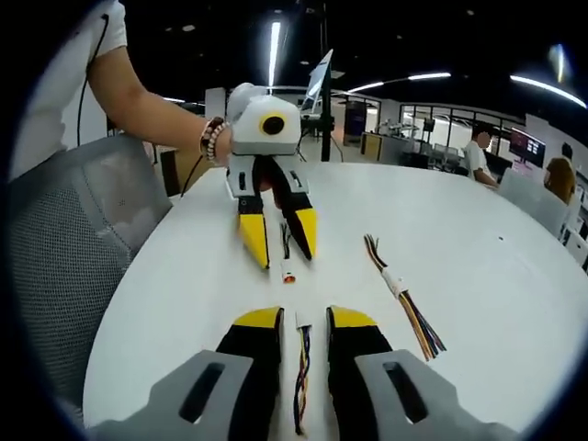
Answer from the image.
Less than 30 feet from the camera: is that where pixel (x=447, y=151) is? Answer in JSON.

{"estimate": true}

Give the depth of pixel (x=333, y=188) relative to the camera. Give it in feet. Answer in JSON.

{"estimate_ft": 1.3}

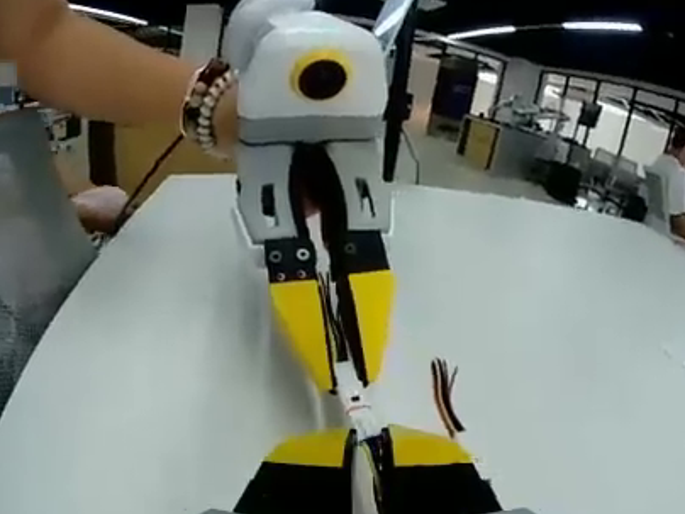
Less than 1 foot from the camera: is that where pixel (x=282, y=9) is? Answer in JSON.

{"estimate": true}

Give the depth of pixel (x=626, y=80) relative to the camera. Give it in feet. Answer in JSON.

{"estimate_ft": 13.6}

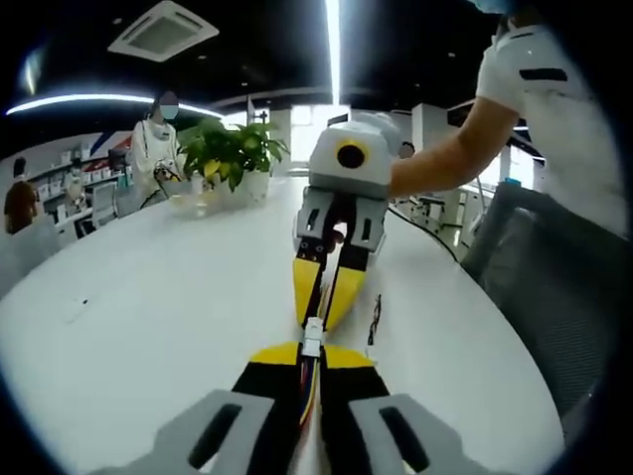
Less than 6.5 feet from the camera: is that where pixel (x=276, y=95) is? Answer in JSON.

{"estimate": false}

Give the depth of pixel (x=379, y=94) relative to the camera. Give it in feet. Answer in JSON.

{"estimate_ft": 13.2}

